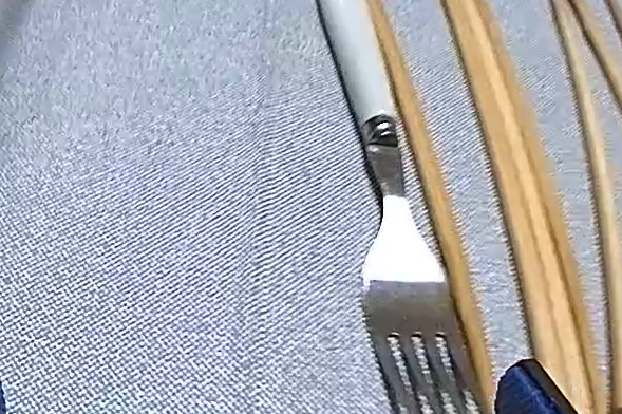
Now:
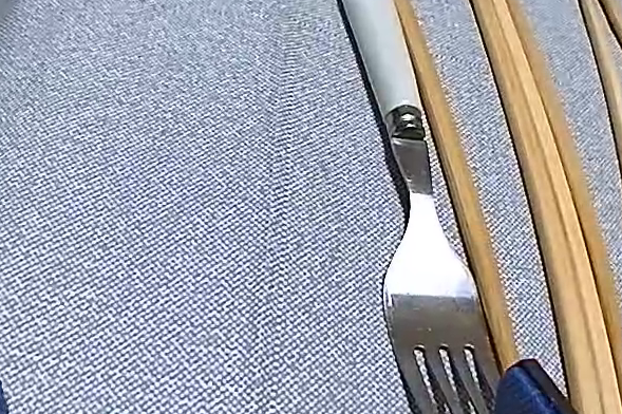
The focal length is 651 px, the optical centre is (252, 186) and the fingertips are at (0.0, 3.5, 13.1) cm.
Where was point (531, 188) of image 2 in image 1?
[502, 189]
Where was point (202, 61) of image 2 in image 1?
[193, 77]
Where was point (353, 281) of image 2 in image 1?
[332, 275]
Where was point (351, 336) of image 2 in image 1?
[330, 324]
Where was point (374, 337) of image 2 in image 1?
[352, 325]
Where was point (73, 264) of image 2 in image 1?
[77, 260]
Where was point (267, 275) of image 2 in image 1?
[253, 269]
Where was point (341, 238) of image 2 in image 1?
[321, 236]
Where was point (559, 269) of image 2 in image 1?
[527, 263]
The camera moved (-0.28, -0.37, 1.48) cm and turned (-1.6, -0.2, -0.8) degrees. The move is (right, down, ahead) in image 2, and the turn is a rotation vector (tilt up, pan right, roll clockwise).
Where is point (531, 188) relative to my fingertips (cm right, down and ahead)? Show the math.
In image 1: (502, 189)
Lens distortion: too large to triangulate
Depth ≈ 17.1 cm
Right of the camera ≈ 7.8 cm
Down from the camera ≈ 0.1 cm
Offset = (right, down, depth) − fingertips = (7.8, 0.1, 17.1) − (0.0, 3.5, 13.1) = (7.8, -3.4, 4.0) cm
Would the fingertips close on that exact spot? no
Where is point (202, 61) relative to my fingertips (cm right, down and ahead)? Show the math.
In image 1: (193, 77)
Lens distortion: small
With the camera's turn undone = (193, 77) rotated by (1.6, 0.2, 0.8) degrees = (197, 57)
Disparity in x = 197 − 202 = -5 px, too small to triangulate
Depth ≈ 18.3 cm
Right of the camera = (x − centre x) × depth / focal length = (202 − 252) × 18.3 / 651 = -1.4 cm
Down from the camera = (y − centre y) × depth / focal length = (61 − 186) × 18.3 / 651 = -3.5 cm
Offset = (right, down, depth) − fingertips = (-1.4, -3.5, 18.3) − (0.0, 3.5, 13.1) = (-1.4, -7.0, 5.2) cm
Would the fingertips close on that exact spot? no
